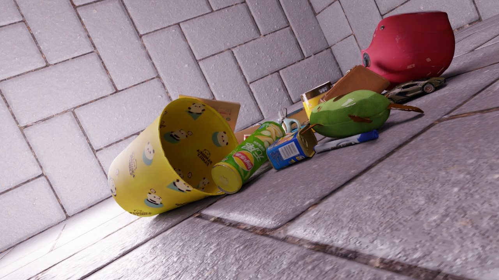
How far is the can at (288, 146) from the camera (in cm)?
76.0
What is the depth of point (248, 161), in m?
0.761
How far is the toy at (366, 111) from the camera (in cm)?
71.3
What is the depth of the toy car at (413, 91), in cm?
82.7
